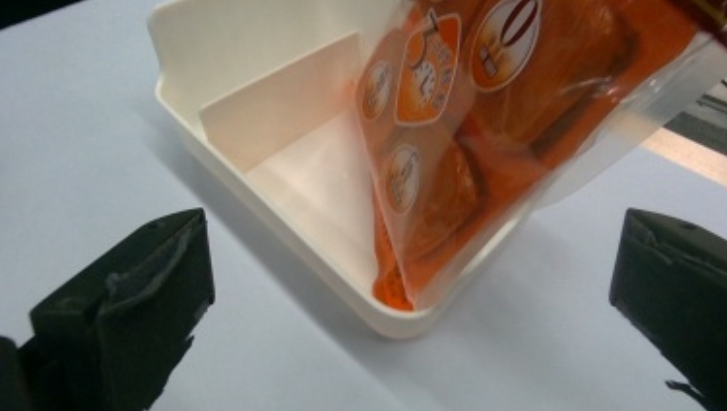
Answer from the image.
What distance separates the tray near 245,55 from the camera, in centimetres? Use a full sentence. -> The z-distance from the camera to the tray near 245,55 is 30.3 cm.
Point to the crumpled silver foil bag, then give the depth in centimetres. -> I don't see a crumpled silver foil bag.
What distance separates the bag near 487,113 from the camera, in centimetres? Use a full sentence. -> In this image, the depth of the bag near 487,113 is roughly 16.3 cm.
